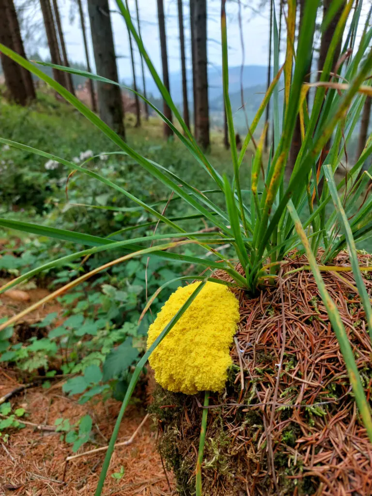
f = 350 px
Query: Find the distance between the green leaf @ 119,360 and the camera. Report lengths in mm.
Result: 471 mm
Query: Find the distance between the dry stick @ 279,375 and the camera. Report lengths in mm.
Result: 281 mm
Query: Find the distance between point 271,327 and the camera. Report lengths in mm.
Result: 309 mm
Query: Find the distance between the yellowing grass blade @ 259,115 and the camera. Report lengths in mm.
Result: 301 mm
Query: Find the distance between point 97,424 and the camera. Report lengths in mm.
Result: 532 mm
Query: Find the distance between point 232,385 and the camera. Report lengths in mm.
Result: 299 mm
